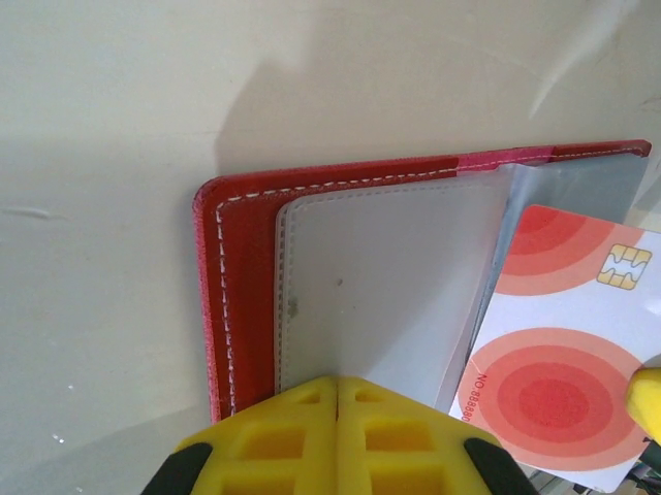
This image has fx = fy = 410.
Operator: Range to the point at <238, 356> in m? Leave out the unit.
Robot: 0.075
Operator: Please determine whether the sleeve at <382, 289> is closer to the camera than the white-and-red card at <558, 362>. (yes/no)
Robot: yes
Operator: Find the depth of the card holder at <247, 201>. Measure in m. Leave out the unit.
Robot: 0.065
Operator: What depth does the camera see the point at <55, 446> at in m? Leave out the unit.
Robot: 0.068
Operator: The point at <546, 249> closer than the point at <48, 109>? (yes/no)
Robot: no
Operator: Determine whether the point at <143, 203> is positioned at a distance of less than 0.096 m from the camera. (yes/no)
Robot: yes
